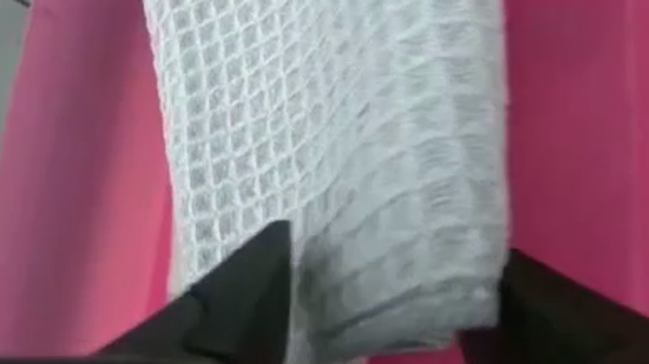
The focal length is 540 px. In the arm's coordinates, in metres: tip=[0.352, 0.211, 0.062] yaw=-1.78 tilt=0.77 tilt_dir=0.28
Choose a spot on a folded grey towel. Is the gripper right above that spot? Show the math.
Folded grey towel: pixel (333, 65)
Going straight down, the gripper lands at: (370, 248)
Offset right in the picture ≈ -0.003 m
Offset up in the picture ≈ 0.037 m
Picture right, in the arm's axes = (cos(yaw), sin(yaw)) = (cos(-1.78), sin(-1.78)) = (-0.208, -0.978)
Picture up, in the arm's axes = (-sin(yaw), cos(yaw)) = (0.978, -0.208)
Move = offset right · picture right + offset up · picture up = -0.003 · (-0.208, -0.978) + 0.037 · (0.978, -0.208) = (0.037, -0.005) m
Goal = tip + move = (0.352, 0.211) + (0.037, -0.005) = (0.389, 0.206) m
Distance to move = √(0.037² + (-0.005)²) = 0.037 m
Lined up (within 0.02 m)? 0.037 ≥ 0.02, so no
